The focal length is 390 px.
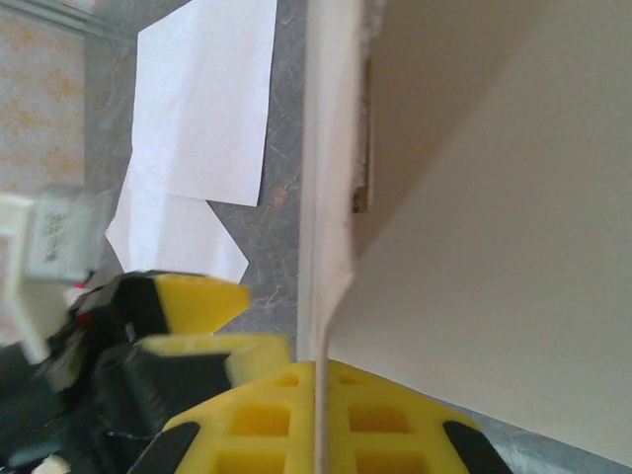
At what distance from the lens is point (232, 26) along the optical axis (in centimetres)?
35.9

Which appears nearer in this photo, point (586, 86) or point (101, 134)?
point (586, 86)

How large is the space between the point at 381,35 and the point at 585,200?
0.495ft

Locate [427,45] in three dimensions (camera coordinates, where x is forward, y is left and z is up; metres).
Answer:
(0.217, -0.061, 0.106)

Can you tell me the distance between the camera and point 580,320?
0.168 metres

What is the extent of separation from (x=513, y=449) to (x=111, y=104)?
654 millimetres

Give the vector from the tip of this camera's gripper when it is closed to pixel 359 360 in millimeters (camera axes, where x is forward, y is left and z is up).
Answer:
(160, -26, -48)

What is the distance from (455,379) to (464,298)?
4.5cm

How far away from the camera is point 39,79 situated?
2.206ft

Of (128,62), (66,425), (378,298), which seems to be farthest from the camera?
(128,62)

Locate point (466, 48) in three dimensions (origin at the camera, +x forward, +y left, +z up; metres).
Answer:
(0.202, -0.077, 0.097)

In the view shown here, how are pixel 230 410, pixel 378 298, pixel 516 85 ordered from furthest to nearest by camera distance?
1. pixel 378 298
2. pixel 516 85
3. pixel 230 410

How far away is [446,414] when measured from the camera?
0.066 m

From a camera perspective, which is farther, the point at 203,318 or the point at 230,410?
the point at 203,318

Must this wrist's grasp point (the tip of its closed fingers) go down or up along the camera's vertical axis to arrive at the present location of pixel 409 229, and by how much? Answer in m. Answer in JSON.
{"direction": "up", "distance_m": 0.038}

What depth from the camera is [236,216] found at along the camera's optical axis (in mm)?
355

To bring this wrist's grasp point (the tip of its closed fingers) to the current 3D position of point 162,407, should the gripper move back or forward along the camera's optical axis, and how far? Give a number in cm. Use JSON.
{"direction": "forward", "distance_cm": 4.8}

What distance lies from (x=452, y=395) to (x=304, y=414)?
171 millimetres

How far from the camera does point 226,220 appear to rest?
0.367 m

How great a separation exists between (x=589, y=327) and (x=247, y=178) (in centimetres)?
26.8

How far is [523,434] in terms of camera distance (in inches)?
7.28

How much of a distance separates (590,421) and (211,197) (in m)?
0.334

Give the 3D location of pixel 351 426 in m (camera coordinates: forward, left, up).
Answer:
(0.070, -0.006, -0.035)

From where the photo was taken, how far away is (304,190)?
0.293 m

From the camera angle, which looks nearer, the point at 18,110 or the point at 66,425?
the point at 66,425

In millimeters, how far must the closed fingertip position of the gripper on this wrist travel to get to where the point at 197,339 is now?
87

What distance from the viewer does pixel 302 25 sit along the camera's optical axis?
0.293 m
